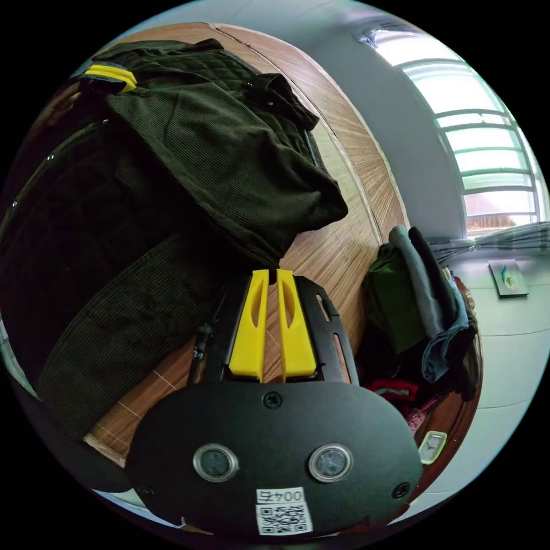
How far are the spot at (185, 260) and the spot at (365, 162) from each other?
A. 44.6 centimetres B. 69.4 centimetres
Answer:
B
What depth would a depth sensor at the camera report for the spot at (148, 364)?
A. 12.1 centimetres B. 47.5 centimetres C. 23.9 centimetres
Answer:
A
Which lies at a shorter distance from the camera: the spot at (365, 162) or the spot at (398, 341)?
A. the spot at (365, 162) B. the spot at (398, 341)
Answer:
B
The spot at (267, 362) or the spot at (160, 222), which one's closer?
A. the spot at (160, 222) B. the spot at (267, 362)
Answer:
A
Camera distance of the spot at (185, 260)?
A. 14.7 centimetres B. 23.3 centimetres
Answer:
A
